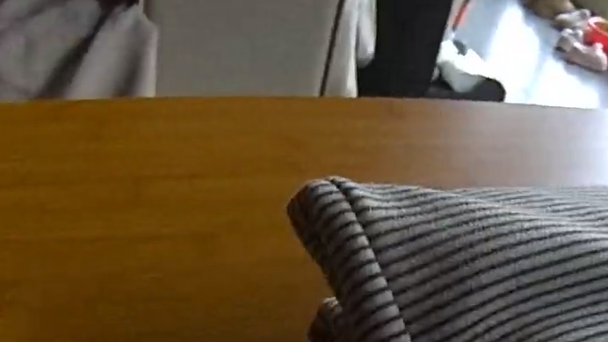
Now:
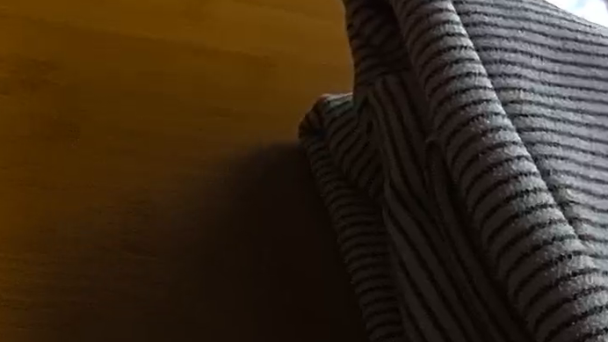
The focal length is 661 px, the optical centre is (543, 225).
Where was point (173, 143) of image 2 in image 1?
[129, 336]
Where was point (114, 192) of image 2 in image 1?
out of view
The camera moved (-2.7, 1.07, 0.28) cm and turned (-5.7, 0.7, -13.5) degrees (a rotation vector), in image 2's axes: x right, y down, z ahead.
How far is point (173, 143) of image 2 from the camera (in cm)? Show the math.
Same point in image 1: (129, 336)
Lens distortion: too large to triangulate
Estimated depth ~ 18.4 cm
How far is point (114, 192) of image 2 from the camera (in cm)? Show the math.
Same point in image 1: out of view, so can't triangulate
Estimated depth ~ 16.1 cm
